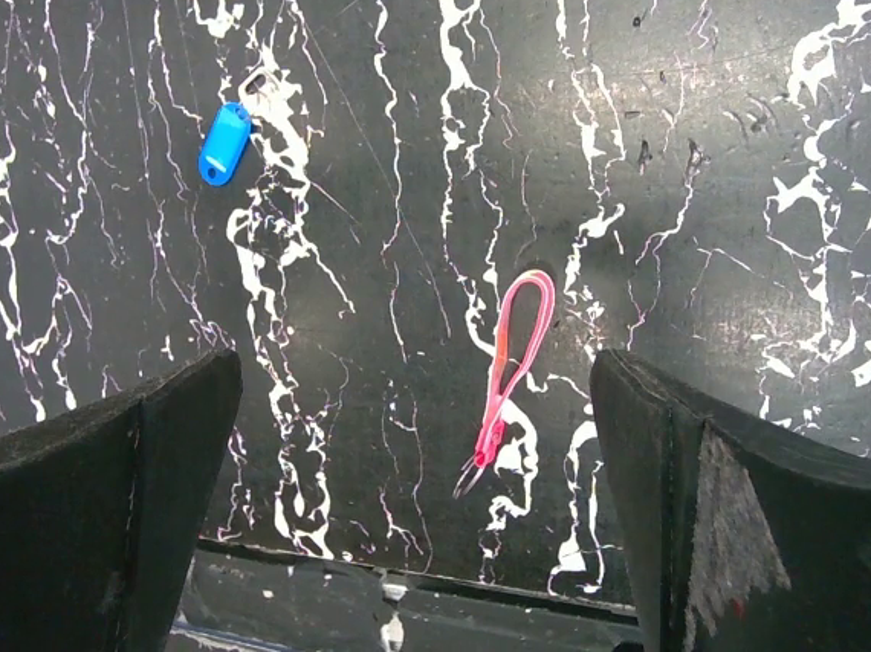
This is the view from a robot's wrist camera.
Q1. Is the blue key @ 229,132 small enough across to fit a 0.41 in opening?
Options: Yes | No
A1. No

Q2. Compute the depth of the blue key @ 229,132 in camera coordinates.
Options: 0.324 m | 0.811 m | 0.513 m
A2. 0.324 m

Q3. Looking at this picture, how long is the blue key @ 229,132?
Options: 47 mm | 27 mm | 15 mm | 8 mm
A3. 47 mm

